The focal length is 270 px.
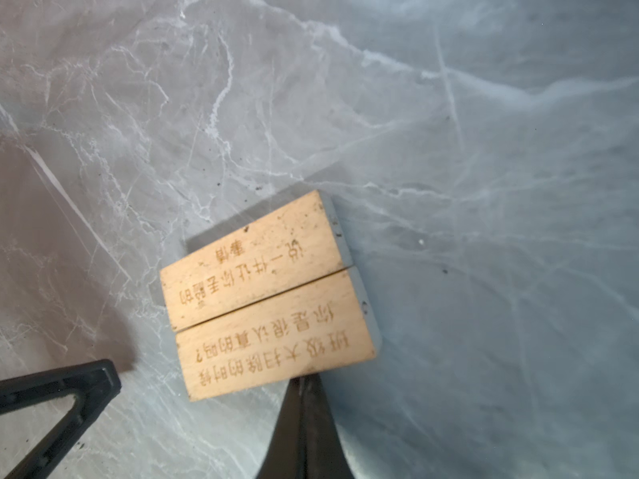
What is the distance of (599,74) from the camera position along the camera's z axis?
73mm

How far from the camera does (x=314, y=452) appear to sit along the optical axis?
6.3cm

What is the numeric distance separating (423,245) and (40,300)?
0.227 meters

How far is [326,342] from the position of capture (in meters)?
0.082

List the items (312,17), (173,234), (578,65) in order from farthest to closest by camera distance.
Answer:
1. (173,234)
2. (312,17)
3. (578,65)

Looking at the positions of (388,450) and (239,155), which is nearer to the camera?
(388,450)

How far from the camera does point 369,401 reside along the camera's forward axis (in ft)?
0.304

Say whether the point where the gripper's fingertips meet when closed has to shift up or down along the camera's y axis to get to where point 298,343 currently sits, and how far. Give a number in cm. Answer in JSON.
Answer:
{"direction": "up", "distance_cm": 1.7}

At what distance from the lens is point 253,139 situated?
109 mm

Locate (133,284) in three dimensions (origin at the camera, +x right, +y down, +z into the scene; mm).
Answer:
(-95, 21, 133)

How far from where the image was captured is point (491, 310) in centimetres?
8.1

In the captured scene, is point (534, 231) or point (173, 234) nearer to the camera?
point (534, 231)

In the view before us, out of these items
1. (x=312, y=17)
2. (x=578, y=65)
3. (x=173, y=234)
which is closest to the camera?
(x=578, y=65)

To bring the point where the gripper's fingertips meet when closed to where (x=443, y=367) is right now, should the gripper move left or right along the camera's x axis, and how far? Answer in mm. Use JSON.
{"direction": "right", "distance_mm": 44}

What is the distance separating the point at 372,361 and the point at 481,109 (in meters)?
0.081

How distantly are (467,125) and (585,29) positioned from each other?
34mm

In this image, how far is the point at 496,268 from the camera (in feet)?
0.264

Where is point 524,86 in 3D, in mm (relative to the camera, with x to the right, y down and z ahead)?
(58, -40, 78)

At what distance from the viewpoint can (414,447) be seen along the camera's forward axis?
88mm

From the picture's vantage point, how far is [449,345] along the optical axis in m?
0.085

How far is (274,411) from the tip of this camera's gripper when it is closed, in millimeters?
21

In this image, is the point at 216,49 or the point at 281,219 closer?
the point at 281,219

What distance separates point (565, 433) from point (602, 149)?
0.070 m

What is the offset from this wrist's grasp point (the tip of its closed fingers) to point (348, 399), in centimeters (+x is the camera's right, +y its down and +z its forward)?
(1.6, 0.4, 0.0)

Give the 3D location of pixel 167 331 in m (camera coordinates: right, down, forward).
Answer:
(-0.072, 0.041, 0.124)

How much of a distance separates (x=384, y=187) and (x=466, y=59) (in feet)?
0.140

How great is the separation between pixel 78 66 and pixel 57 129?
39 mm
